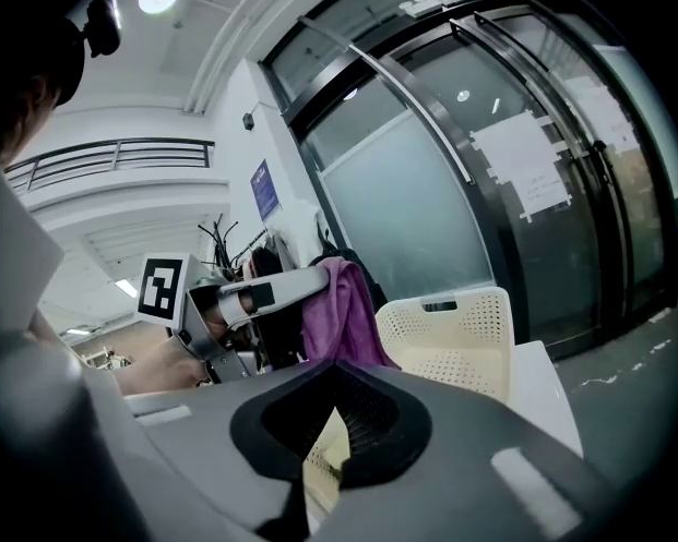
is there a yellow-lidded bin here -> nope
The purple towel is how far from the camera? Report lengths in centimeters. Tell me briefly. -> 16.0 cm.
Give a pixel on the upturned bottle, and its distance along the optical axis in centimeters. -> I can't see the upturned bottle here.
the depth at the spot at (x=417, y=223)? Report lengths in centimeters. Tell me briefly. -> Maybe 100.3 cm.
